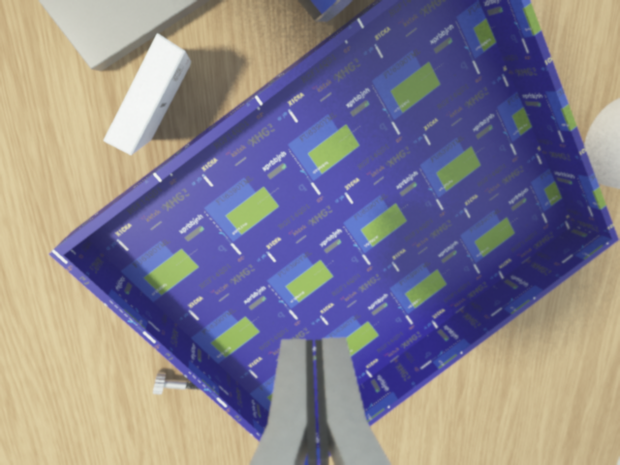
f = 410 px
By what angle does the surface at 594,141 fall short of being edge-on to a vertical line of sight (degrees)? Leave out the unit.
0
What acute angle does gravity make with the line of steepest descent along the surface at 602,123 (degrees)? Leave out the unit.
0
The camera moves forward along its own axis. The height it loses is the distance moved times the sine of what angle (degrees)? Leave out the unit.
68
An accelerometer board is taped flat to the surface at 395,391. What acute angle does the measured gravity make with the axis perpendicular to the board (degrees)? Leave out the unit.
90
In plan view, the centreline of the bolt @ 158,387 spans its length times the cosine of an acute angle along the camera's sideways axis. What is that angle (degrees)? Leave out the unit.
16
